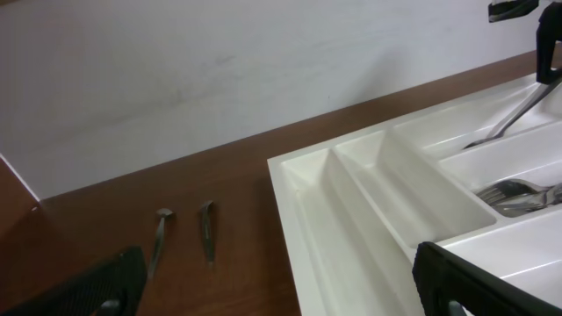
How far does the fork @ column 510, row 188 sit from the gripper fingertips? I need it in cm. Roughly is fine. Answer: 31 cm
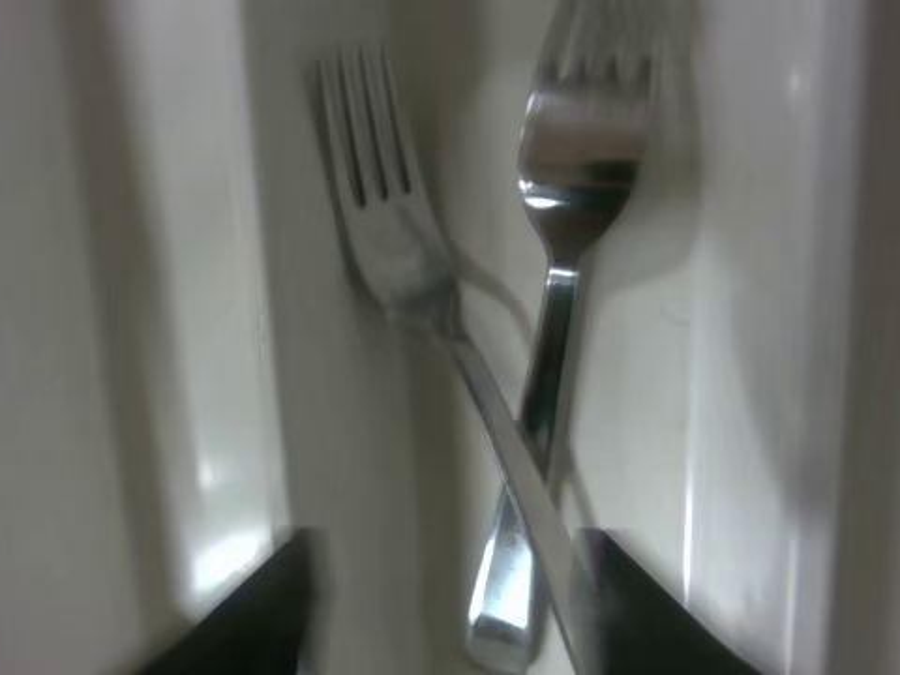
How far does the fork @ column 585, row 134 sit from the gripper fingertips? I need it in cm. Roughly is fine. Answer: 10 cm
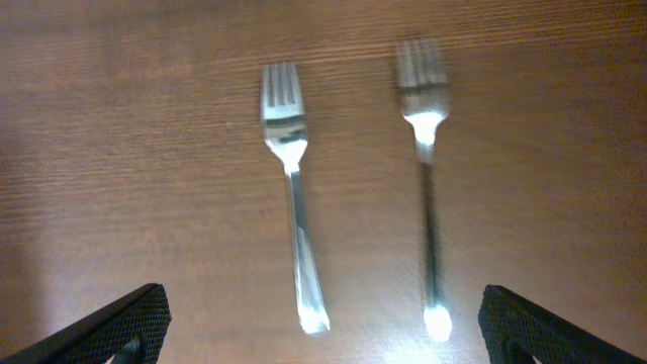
How far does the fork @ column 281, row 102 sit from the gripper fingertips? I need it in cm. Roughly is fine. Answer: 15 cm
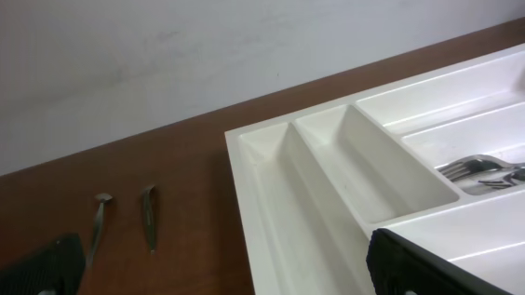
How far does the fork @ column 474, row 164 sit from the gripper fingertips? I need it in cm. Roughly is fine. Answer: 34 cm
